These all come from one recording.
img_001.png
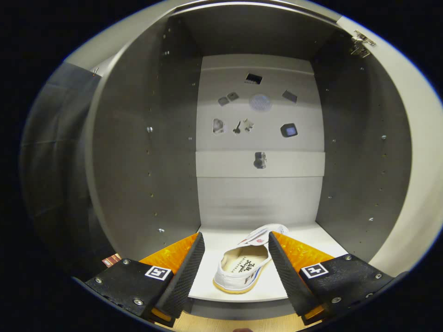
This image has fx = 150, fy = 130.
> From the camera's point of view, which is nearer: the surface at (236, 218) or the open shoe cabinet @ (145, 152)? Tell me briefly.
The open shoe cabinet @ (145, 152) sits closer.
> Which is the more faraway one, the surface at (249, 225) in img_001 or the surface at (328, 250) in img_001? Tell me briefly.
It's the surface at (249, 225) in img_001.
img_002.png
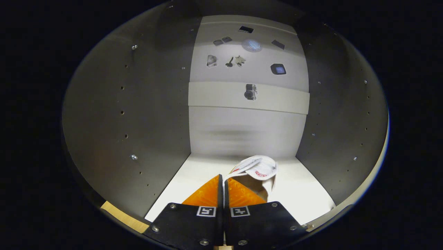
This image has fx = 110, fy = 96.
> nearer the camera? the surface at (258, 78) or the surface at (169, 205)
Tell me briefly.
The surface at (169, 205), by the look of it.
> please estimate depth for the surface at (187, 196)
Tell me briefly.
I'd say 16.4 centimetres.
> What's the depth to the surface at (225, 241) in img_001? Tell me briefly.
It's 31.4 centimetres away.
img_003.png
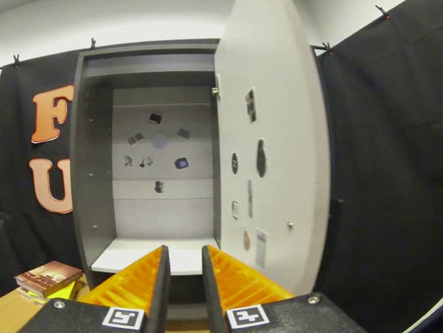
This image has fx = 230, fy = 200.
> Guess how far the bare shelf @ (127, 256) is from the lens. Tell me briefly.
Around 57.2 centimetres.
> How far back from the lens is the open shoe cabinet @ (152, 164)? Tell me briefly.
75.5 centimetres or so.
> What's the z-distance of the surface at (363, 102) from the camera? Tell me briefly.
Close to 89.5 centimetres.
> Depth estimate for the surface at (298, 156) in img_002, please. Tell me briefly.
Roughly 28.8 centimetres.
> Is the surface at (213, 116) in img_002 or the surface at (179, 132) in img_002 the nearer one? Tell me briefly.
the surface at (179, 132) in img_002
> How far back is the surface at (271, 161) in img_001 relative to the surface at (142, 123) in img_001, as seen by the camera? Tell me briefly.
19.7 centimetres behind.
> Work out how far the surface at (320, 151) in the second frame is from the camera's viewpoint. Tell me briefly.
Its depth is about 19.2 centimetres.
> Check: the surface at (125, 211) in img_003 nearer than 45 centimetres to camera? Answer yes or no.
No
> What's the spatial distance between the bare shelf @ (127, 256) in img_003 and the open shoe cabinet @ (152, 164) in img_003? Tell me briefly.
Best guess: 35.3 centimetres.
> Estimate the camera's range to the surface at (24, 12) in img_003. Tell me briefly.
89.0 centimetres, roughly.
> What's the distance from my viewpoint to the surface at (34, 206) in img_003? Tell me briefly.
Its depth is about 83.3 centimetres.
